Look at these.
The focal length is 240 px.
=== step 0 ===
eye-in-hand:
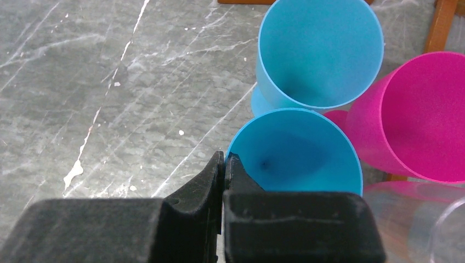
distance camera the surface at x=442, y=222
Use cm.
11.3cm

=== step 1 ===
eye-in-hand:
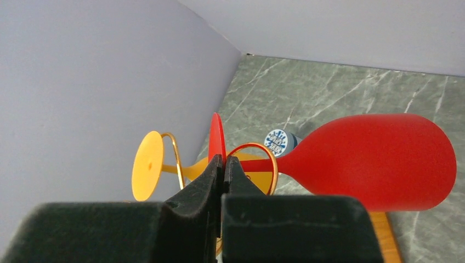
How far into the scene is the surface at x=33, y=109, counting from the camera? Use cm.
52.2cm

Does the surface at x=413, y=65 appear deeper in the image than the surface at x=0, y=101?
no

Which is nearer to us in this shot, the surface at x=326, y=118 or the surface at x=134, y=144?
the surface at x=326, y=118

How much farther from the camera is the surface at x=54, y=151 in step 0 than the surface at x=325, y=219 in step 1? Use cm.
28.1cm

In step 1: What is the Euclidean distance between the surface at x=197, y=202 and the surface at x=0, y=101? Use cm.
63.5cm

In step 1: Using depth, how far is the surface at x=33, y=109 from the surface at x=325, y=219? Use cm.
67.7cm

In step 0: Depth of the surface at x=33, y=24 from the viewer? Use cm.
33.5cm

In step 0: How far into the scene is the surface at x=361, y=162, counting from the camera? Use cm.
30.5cm

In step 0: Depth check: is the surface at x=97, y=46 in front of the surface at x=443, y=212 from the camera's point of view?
no

